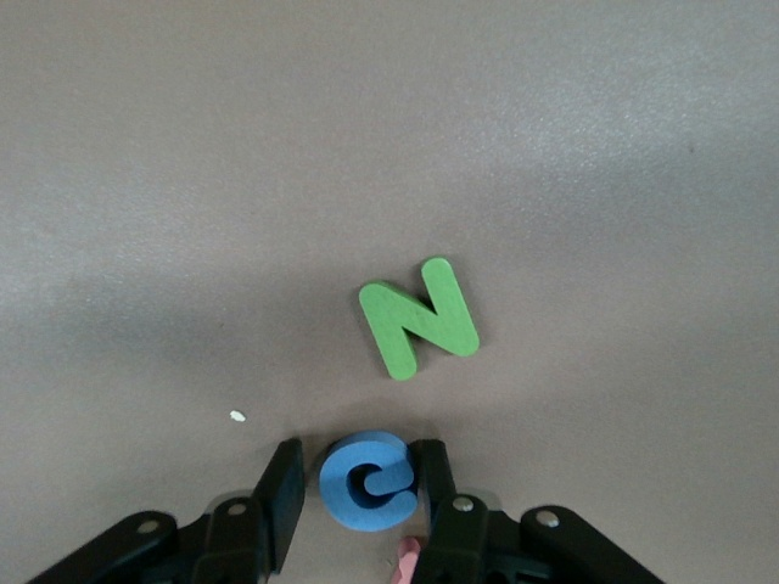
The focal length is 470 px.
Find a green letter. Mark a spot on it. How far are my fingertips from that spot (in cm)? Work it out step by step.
Where the fingertips would meet: at (361, 465), depth ~ 16.4 cm
Green letter: at (393, 313), depth ~ 14.2 cm
Ahead = object depth - fingertip depth = 14.2 - 16.4 = -2.2 cm
Right of the fingertips ~ 1.1 cm
Down from the fingertips ~ -5.4 cm
Distance = sqrt(ahead**2 + right**2 + down**2) = sqrt((-2.2)**2 + 1.1**2 + (-5.4)**2) = 5.9 cm
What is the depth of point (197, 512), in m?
0.161
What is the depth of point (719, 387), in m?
0.151
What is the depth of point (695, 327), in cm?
14.9
